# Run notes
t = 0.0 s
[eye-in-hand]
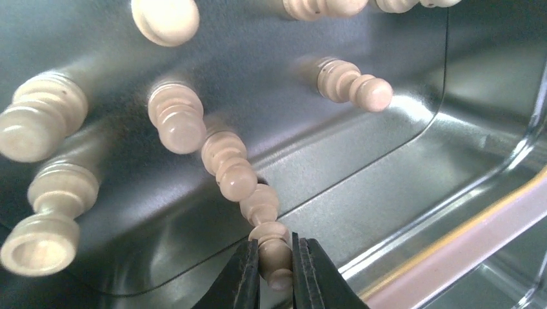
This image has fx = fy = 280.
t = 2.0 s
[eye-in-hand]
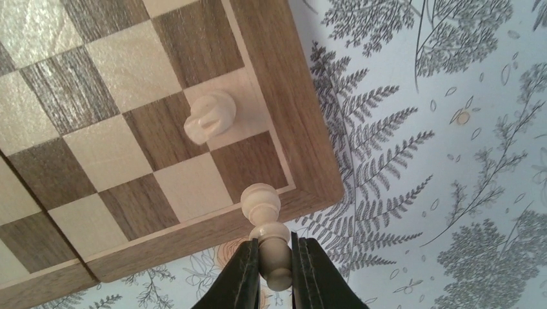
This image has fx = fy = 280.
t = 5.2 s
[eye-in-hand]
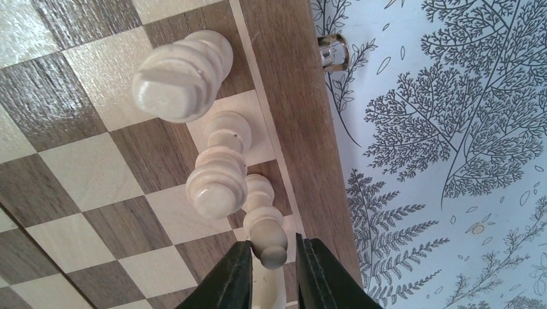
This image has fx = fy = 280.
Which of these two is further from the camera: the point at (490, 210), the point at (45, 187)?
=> The point at (490, 210).
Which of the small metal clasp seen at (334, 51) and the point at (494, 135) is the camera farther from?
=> The point at (494, 135).
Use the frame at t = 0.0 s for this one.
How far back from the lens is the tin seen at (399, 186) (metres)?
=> Roughly 0.126 m.
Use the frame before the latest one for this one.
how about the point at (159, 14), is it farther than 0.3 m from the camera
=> No.
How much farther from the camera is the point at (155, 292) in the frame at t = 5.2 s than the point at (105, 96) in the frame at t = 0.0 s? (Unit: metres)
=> 0.065 m.
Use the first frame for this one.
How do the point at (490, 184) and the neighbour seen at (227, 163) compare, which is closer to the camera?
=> The neighbour seen at (227, 163).
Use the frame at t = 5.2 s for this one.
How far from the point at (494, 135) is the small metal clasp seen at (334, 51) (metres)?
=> Roughly 0.107 m.
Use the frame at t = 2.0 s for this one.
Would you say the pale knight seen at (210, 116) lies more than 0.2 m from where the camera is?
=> No.
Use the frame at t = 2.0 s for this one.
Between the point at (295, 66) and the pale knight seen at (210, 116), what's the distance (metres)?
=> Roughly 0.052 m.
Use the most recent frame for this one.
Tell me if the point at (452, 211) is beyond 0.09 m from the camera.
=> Yes.
